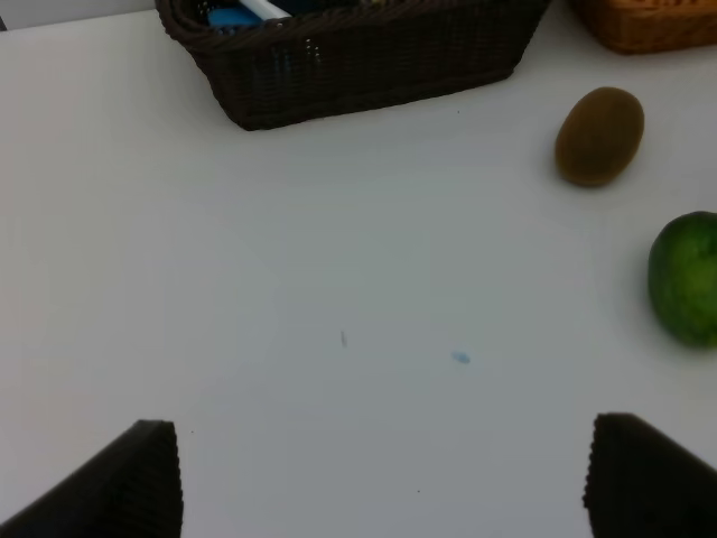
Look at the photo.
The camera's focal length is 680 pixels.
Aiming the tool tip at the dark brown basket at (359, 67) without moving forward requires 0.5 cm left and 1.8 cm up.
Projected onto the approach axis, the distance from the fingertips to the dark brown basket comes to 40.7 cm.
